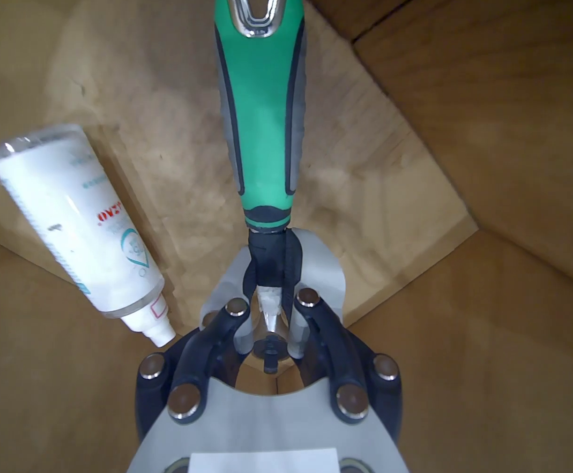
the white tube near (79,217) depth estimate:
98mm
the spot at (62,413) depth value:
110mm
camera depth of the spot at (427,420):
121mm
